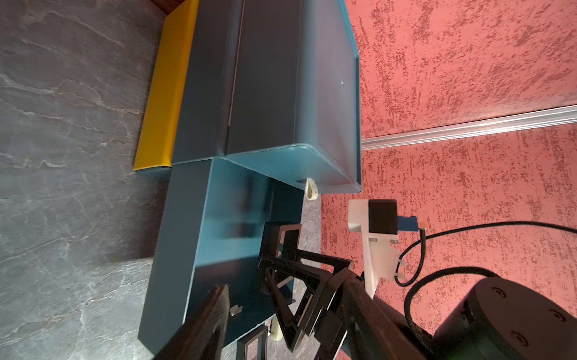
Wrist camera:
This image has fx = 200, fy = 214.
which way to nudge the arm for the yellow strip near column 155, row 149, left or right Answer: Left
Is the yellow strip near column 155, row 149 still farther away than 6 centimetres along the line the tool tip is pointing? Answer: Yep
